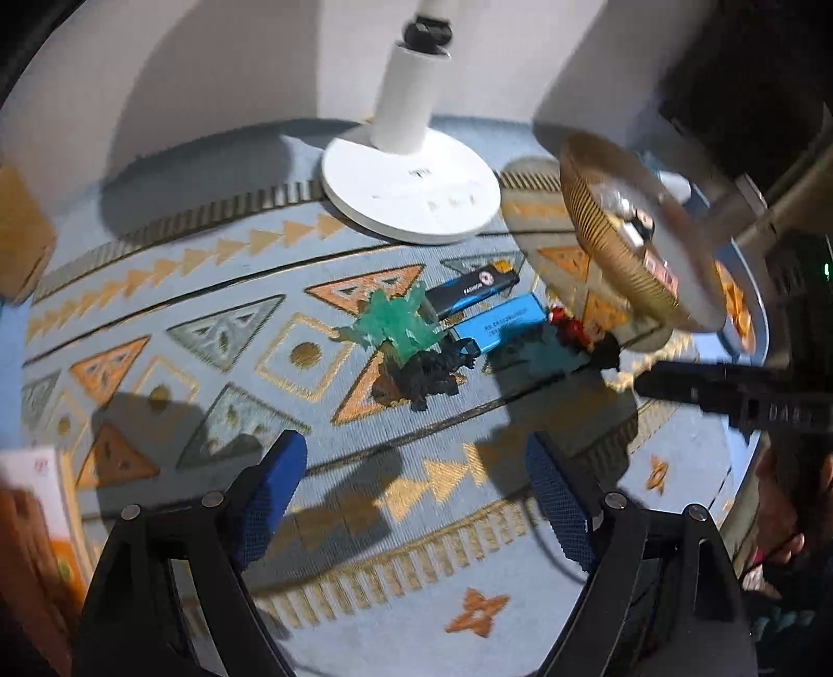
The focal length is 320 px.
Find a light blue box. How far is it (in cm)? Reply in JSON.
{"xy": [500, 325], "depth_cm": 20.9}
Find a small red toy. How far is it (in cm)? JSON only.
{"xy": [570, 325], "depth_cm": 21.8}
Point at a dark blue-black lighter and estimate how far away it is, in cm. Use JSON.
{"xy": [476, 286], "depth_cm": 21.8}
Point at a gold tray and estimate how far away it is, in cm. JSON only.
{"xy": [598, 250], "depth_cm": 22.7}
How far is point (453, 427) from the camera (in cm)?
18.8
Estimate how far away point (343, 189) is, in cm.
21.6
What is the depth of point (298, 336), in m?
0.19
